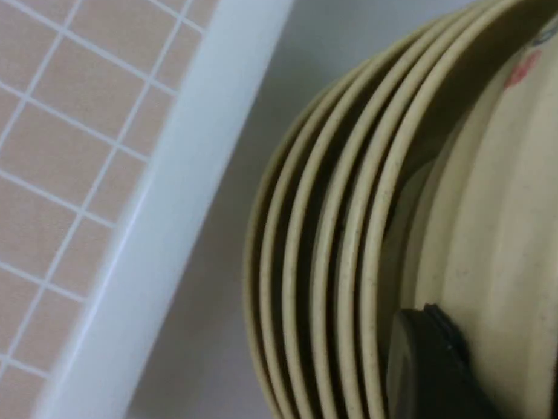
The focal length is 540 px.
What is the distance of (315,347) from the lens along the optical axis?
136mm

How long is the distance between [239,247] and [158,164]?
142mm

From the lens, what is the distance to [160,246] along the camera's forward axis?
0.492ft

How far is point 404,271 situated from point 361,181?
0.03 meters

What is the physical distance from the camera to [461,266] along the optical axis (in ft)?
0.36

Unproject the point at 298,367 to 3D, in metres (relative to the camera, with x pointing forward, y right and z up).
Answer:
(0.142, 0.005, -0.041)

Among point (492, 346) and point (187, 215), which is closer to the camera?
point (492, 346)

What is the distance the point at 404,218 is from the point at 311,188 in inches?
1.10

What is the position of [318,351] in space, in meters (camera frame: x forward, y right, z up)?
(0.135, 0.010, -0.035)

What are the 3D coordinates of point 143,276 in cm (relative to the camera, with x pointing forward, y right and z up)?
(14.7, -3.7, -1.8)

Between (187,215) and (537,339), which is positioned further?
(187,215)

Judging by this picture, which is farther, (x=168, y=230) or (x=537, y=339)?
(x=168, y=230)

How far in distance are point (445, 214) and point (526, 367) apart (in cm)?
3.8

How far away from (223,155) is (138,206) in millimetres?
30

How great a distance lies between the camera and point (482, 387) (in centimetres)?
9.5

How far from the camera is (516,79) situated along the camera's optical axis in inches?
4.35

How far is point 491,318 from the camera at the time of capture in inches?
3.78

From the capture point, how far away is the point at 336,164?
15.3cm

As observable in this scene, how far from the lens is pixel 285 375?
0.492 feet

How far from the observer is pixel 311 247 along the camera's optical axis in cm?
14.7
